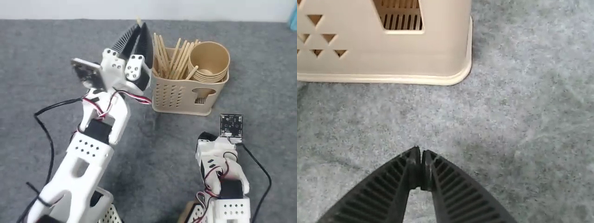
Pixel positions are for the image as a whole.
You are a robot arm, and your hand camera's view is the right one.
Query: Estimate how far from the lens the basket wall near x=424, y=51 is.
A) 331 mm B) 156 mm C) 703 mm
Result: B
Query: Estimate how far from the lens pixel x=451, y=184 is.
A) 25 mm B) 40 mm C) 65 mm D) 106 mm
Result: D
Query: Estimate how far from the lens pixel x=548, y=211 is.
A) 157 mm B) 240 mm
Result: A
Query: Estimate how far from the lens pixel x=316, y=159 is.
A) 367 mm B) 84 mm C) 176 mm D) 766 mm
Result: C
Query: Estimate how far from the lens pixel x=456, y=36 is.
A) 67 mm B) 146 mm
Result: B
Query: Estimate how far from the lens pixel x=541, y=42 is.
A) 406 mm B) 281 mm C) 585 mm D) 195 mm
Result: D
